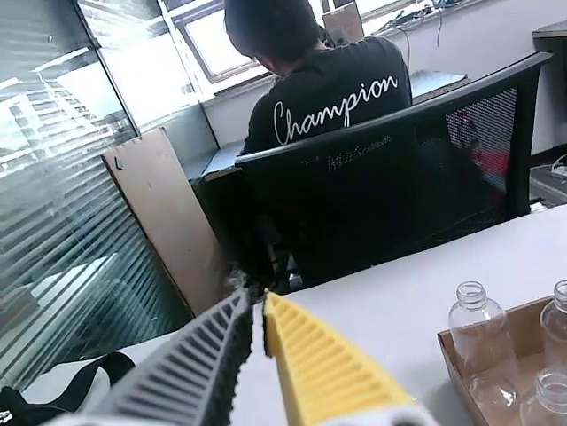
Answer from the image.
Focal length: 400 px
Operator: Calculate the distance from the surface at (221,84) to the surface at (425,50). Measure in m. Roughly is fine.
Robot: 1.1 m.
Operator: Calculate the distance from the surface at (484,39) to the surface at (436,364). Measure in m. Roughly is fine.
Robot: 2.2 m.
Operator: Calculate the distance from the surface at (473,43) to the surface at (561,96). Measure in m. Roughly is fine.
Robot: 0.5 m.
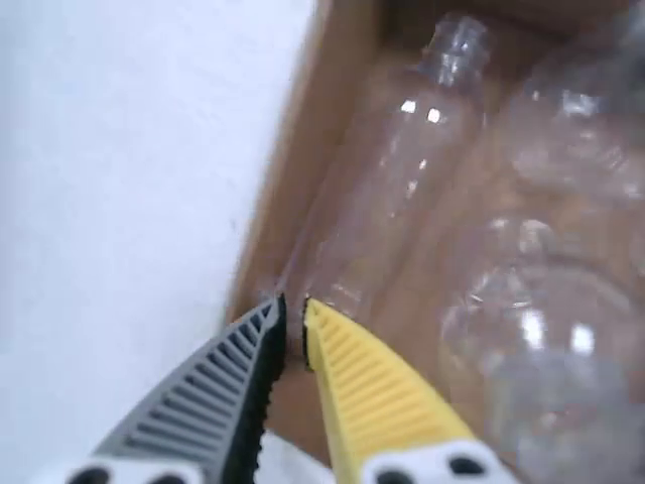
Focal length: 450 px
Operator: Calculate the distance from the surface at (102,357) to the surface at (131,432). Measure in m. Roughly is fine.
Robot: 0.2 m.
Operator: Calculate the distance from the surface at (450,303) to the surface at (15,452). Measure in m. Roughly is fine.
Robot: 0.3 m.
Operator: Calculate the distance from the surface at (203,186) to the surface at (46,226). Measure in m. Roughly is fine.
Robot: 0.1 m.
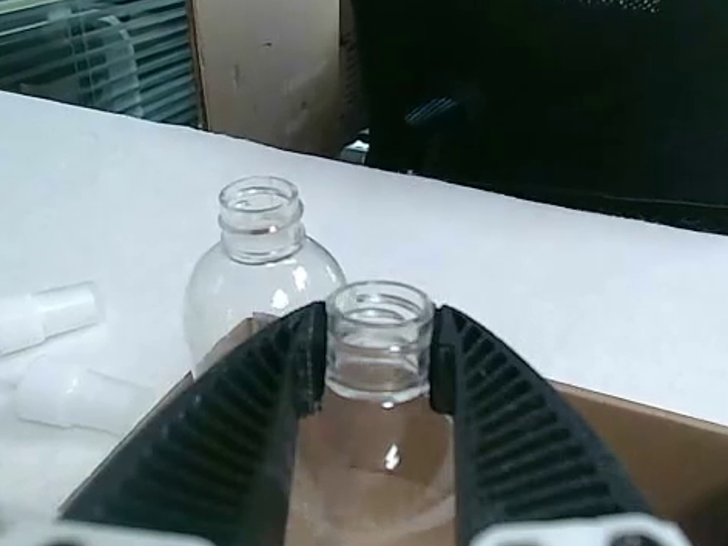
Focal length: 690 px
Operator: Calculate the distance from the box @ (690,452) to the surface at (435,204). Measure in m. Roughly is fine.
Robot: 0.3 m.
Operator: Calculate the distance from the surface at (704,295) to the surface at (668,42). Measure in m. Roughly is fine.
Robot: 0.2 m.
Operator: Calculate the distance from the surface at (614,102) to the surface at (531,3). Measure in m. Roughly is fine.
Robot: 0.1 m.
